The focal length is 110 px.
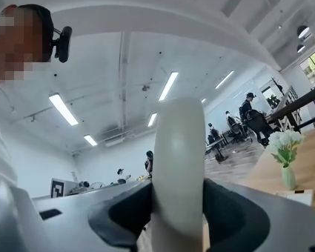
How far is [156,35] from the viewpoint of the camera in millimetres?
2273

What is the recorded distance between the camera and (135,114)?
524.0 centimetres

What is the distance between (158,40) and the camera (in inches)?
95.24

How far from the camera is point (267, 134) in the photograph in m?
1.538

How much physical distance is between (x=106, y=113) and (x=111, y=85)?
4.588 feet

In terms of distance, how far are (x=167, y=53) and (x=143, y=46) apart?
2.621 ft

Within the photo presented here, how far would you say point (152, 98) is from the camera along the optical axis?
474.4 centimetres

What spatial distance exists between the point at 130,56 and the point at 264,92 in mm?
5768

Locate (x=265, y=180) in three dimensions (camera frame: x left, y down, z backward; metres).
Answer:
(-0.625, 0.334, -0.434)

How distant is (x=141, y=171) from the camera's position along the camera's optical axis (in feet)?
16.831

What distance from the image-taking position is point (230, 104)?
16.153ft

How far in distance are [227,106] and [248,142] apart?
2324 millimetres

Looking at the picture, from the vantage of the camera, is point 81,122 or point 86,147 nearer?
point 81,122

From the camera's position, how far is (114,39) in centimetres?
187.1

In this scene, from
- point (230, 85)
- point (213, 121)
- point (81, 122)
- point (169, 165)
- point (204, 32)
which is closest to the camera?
point (169, 165)

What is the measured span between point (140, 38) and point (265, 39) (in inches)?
214.27

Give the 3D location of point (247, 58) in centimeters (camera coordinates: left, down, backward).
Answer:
(-401.4, -322.3, -366.5)

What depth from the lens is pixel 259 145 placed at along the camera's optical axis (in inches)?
101.24

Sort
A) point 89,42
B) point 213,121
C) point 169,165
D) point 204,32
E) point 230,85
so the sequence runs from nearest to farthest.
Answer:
point 169,165, point 204,32, point 89,42, point 230,85, point 213,121

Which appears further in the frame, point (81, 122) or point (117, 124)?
point (117, 124)

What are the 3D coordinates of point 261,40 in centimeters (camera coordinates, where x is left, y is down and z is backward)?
(-427.3, -380.4, -280.7)

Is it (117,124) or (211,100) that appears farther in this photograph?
(211,100)

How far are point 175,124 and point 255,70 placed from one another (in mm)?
6243
